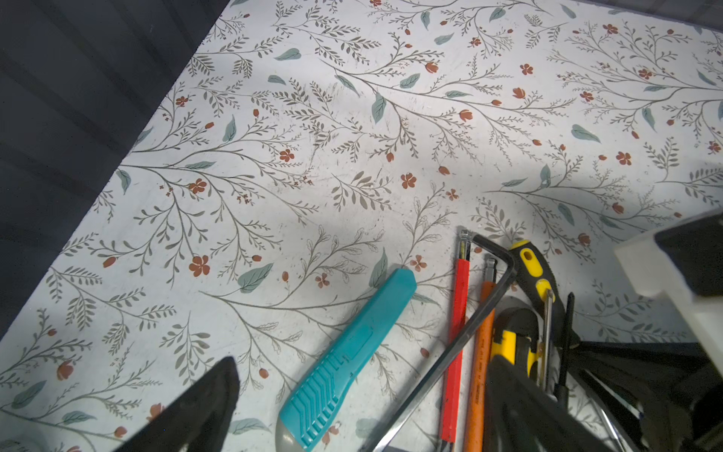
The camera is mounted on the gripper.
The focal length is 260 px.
How much should the hand move in the plane normal to the approach direction to point right at the blue handle? Report lengths in centimeters. Use signs: + is right and up.
Answer:
-3.6, -10.5
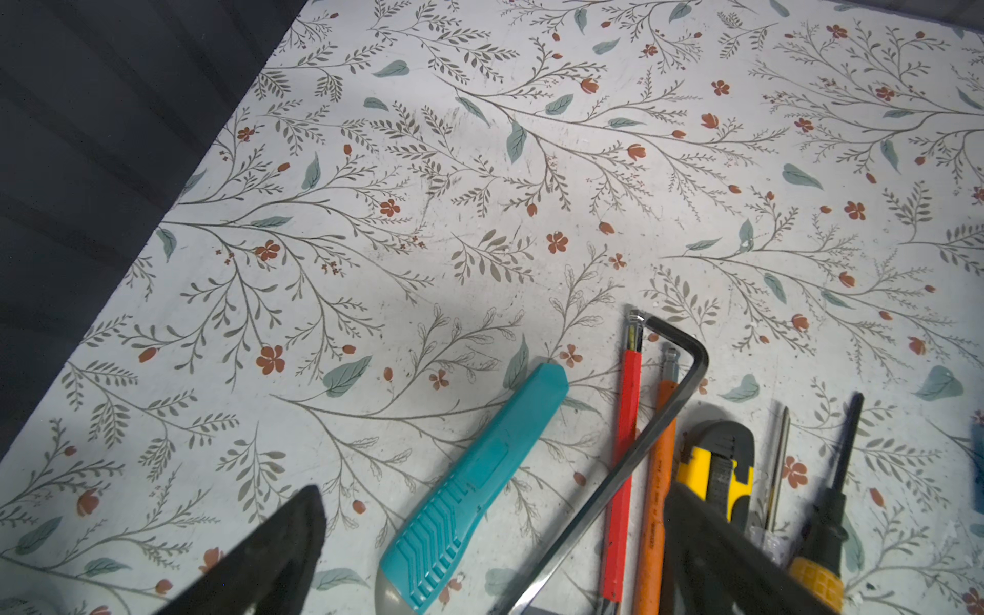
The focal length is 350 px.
How much should the hand move in the plane normal to the approach direction to point right at the blue handle at (422, 558)? Report lengths in centimeters. Count right and up as positive.
Answer:
-3.6, -10.3
